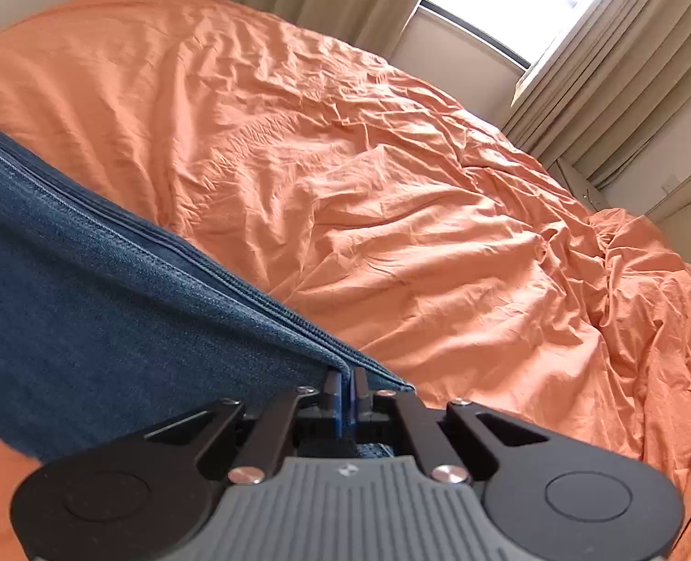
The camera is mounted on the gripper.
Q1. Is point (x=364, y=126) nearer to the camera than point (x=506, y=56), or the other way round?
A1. point (x=364, y=126)

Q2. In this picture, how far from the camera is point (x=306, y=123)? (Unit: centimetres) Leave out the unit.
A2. 47.3

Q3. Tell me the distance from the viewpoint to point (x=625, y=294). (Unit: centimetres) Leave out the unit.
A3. 50.5

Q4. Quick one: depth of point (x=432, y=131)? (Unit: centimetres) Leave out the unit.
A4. 56.5

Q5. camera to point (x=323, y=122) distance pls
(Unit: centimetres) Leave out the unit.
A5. 48.6

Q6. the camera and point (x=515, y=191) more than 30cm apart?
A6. yes

